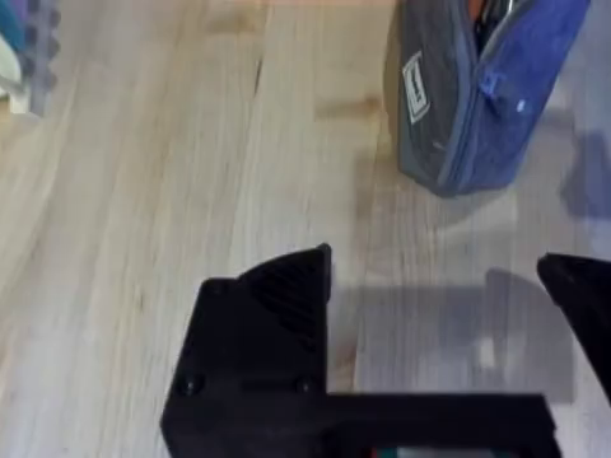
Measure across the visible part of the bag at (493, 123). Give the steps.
True size ≈ 9.3 cm
Edges: (493, 29), (493, 187)
Apparent size = 187 - 29 = 158 px
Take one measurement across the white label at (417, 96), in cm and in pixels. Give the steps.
True size ≈ 3.9 cm
Edges: (411, 58), (421, 119)
Apparent size = sqrt((421 - 411)^2 + (119 - 58)^2) = 62 px
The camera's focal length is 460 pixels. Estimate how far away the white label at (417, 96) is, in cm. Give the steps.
Depth = focal length * true size / apparent size = 460 * 3.9 / 62 = 28.9 cm
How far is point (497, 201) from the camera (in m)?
0.303
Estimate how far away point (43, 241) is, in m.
0.323
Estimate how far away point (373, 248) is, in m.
0.302
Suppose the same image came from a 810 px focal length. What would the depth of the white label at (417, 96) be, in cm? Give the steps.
Depth = focal length * true size / apparent size = 810 * 3.9 / 62 = 51.0 cm
